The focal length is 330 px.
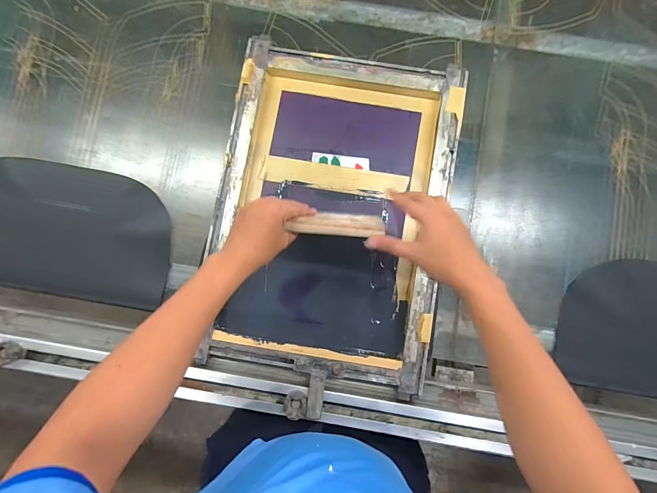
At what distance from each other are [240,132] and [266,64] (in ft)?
0.42

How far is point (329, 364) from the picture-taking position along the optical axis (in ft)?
1.80

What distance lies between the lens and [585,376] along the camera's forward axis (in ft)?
1.86

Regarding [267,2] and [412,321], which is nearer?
[412,321]

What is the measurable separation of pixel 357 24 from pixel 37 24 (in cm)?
58.9

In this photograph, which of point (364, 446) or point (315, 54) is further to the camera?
point (315, 54)

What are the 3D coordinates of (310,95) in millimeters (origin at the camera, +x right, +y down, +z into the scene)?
(-33, -273, 605)

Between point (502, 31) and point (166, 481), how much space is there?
1.71m

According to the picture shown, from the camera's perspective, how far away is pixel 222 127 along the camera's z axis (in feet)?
2.00

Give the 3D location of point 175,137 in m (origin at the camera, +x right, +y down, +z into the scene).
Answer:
(-0.279, -0.200, 0.610)

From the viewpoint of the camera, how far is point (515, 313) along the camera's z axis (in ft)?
1.16

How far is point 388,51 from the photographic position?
611mm

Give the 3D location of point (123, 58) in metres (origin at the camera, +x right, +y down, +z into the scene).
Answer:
(-0.376, -0.345, 0.611)

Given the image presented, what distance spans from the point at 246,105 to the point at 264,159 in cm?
9.7

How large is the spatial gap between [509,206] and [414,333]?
11.14 inches

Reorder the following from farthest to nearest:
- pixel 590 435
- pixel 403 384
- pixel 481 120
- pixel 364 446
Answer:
1. pixel 481 120
2. pixel 403 384
3. pixel 364 446
4. pixel 590 435

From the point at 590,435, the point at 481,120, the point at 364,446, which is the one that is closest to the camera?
the point at 590,435

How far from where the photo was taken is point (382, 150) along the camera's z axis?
23.70 inches

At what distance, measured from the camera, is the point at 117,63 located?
611 millimetres

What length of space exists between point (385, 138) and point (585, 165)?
0.36 meters

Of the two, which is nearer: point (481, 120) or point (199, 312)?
point (199, 312)

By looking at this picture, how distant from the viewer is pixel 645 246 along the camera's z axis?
58.0 centimetres

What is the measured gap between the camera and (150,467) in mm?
1254
